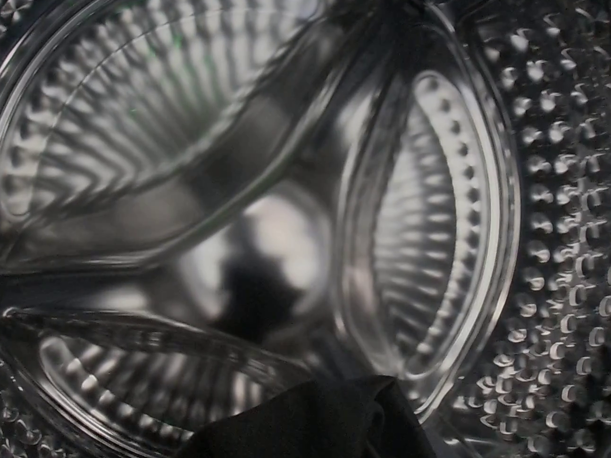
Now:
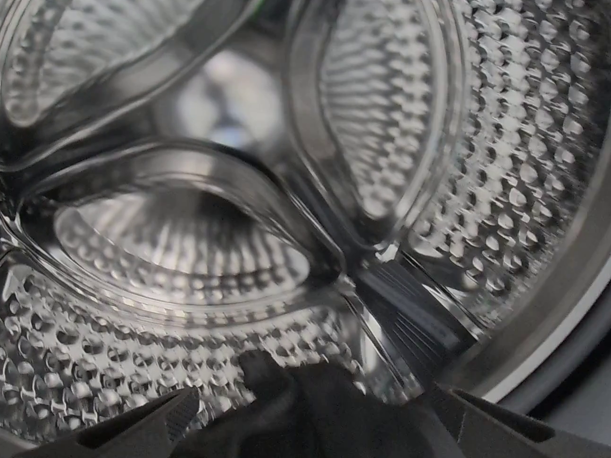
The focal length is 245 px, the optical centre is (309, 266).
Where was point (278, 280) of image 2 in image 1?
hidden
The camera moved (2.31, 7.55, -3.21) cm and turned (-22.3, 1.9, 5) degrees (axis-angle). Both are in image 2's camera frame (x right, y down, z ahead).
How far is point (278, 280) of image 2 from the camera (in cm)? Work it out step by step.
Match in image 1: hidden, so can't triangulate
Depth by eye ≈ 30.9 cm
